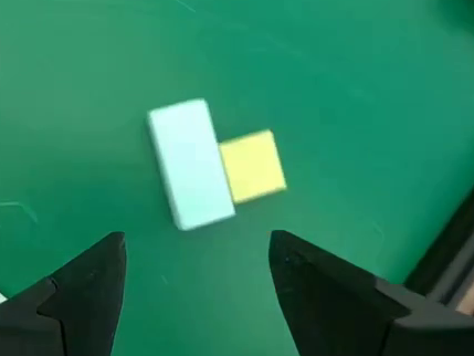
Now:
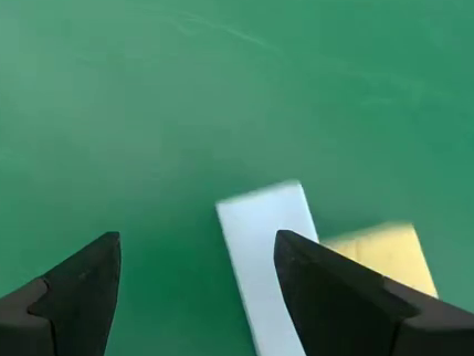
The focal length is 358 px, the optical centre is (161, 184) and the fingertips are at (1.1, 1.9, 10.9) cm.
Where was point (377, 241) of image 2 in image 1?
[251, 142]
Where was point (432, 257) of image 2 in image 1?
[283, 156]
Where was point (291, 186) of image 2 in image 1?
[199, 104]
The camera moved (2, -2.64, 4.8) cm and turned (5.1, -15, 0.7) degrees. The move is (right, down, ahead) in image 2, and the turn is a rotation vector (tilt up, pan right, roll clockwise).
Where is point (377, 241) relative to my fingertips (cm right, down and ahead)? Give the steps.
Match in image 1: (251, 142)
Lens distortion: small
Without the rotation = (251, 142) rotated by (-5.1, 15, -0.7) degrees = (359, 170)
Shift in y = 170 - 241 = -71 px
Pixels from centre = 170 - 184 = -14 px
Depth = (focal length * move down - pixels from centre * move ahead) / shift = (358 * (-2.64) - (-14) * 4.8) / (-71) = (-945.12 - (-67.2)) / (-71) = -877.92 / (-71) = 12.4 cm
Right of the camera = (x - centre x) * depth / focal length = (377 - 161) * 12.4 / 358 = 7.5 cm
Down from the camera = (y - centre y) * depth / focal length = (241 - 184) * 12.4 / 358 = 2.0 cm
From the fingertips = (right, down, depth) - fingertips = (7.5, 2.0, 12.4) - (1.1, 1.9, 10.9) = (6.4, 0.1, 1.5) cm
Would the fingertips close on that exact spot? no
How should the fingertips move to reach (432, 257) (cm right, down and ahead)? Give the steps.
Match in image 1: (283, 156)
Lens distortion: small
Without the rotation = (283, 156) rotated by (-5.1, 15, -0.7) degrees = (400, 184)
Shift in y = 184 - 257 = -73 px
Pixels from centre = 184 - 184 = 0 px
Depth = (focal length * move down - pixels from centre * move ahead) / shift = (358 * (-2.64) - 0 * 4.8) / (-73) = (-945.12 - 0) / (-73) = -945.12 / (-73) = 12.9 cm
Right of the camera = (x - centre x) * depth / focal length = (432 - 161) * 12.9 / 358 = 9.8 cm
Down from the camera = (y - centre y) * depth / focal length = (257 - 184) * 12.9 / 358 = 2.6 cm
From the fingertips = (right, down, depth) - fingertips = (9.8, 2.6, 12.9) - (1.1, 1.9, 10.9) = (8.7, 0.7, 2.0) cm
Would the fingertips close on that exact spot? no
